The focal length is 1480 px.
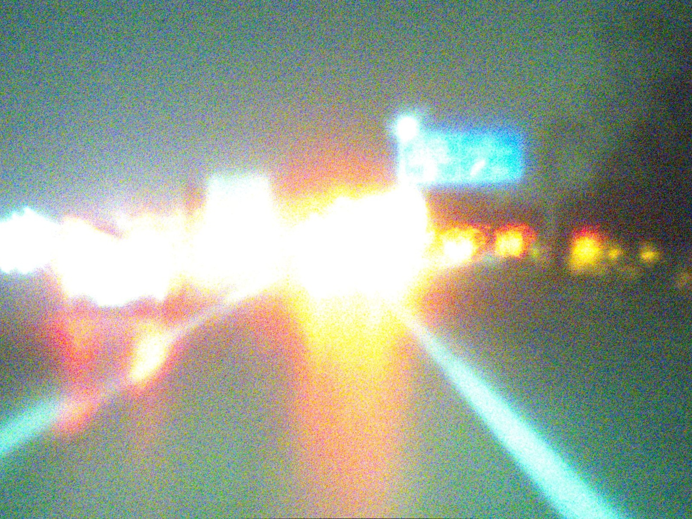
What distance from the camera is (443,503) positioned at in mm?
8424

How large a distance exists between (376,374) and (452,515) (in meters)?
7.71

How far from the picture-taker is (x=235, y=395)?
14207 millimetres

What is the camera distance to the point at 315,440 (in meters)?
11.2

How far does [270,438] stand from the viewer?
11.1 metres

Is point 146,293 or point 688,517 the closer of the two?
point 688,517

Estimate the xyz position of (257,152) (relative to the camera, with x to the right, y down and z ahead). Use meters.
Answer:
(-3.47, -4.17, 58.26)

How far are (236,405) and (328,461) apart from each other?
332 cm

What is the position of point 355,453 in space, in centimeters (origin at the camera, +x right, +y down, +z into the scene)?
(6, 134, 1029)

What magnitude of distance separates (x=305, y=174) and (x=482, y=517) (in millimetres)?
50504

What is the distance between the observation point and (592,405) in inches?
523

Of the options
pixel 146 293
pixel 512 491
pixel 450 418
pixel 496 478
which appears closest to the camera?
pixel 512 491

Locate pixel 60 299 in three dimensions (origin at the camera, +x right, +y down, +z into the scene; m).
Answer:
(-5.16, 0.72, 26.81)

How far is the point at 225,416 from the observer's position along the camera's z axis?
12327 mm

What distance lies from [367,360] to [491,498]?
878cm

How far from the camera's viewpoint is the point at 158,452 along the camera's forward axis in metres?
10.5

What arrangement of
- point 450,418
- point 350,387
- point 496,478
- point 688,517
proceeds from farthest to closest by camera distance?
point 350,387
point 450,418
point 496,478
point 688,517

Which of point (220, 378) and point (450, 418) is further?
point (220, 378)

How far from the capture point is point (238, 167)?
5827 centimetres

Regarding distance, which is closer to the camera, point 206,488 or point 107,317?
point 206,488

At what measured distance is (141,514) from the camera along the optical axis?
8.19 metres

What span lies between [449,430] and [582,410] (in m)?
1.96

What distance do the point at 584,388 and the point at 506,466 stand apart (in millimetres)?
4905
